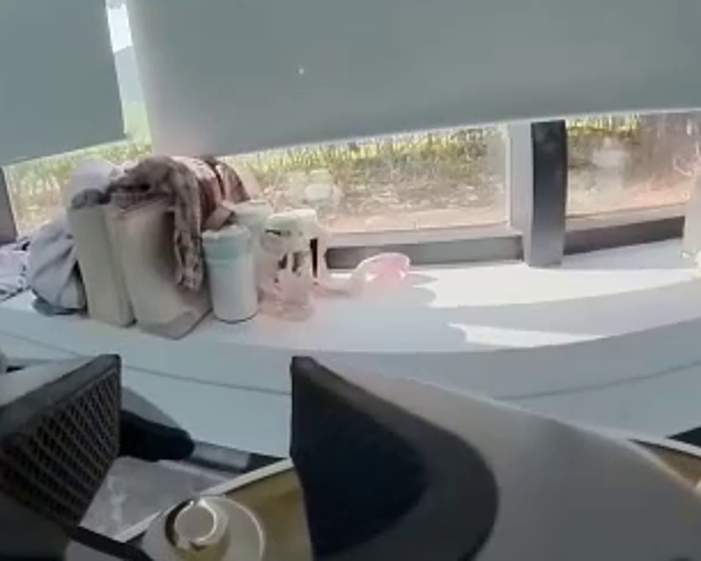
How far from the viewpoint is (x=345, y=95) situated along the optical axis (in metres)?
0.604

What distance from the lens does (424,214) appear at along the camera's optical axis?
905 mm

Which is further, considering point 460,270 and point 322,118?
point 460,270

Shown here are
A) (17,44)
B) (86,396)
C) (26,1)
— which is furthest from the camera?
(17,44)

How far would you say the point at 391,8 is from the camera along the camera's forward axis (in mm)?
533

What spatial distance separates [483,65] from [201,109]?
0.558m

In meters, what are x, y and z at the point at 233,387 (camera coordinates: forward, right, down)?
(0.609, -0.195, 0.198)

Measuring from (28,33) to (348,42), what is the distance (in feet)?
2.795

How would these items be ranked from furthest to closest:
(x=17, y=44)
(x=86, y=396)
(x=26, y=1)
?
(x=17, y=44) → (x=26, y=1) → (x=86, y=396)

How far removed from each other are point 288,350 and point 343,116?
1.402ft

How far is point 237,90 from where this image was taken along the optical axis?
23.54 inches

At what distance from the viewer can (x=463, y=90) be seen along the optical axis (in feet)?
1.961

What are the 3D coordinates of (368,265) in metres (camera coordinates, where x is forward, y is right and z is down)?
(0.765, 0.038, -0.030)

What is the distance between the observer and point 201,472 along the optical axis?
735mm

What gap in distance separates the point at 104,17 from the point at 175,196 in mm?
494

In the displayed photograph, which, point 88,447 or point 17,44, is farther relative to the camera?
point 17,44

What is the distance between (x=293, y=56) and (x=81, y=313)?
707 mm

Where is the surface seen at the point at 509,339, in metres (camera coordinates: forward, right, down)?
(0.576, 0.244, 0.094)

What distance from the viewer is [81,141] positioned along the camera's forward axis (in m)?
0.616

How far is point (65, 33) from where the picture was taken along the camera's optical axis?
1.626 ft

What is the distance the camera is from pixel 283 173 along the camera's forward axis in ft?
2.965

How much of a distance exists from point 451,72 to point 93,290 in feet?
2.624

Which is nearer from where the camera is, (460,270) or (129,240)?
(129,240)
